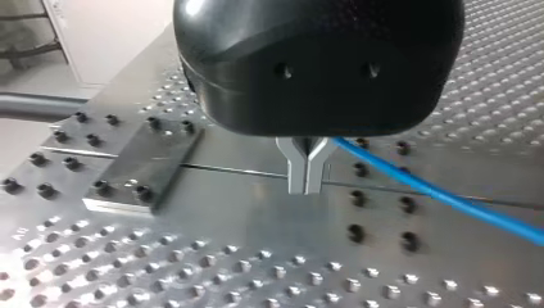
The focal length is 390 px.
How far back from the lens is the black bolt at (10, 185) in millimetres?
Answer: Approx. 278 millimetres
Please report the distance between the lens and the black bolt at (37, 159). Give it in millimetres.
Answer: Approx. 297 millimetres
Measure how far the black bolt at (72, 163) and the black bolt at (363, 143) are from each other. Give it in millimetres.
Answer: Approx. 219 millimetres
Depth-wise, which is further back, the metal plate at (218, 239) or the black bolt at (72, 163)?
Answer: The black bolt
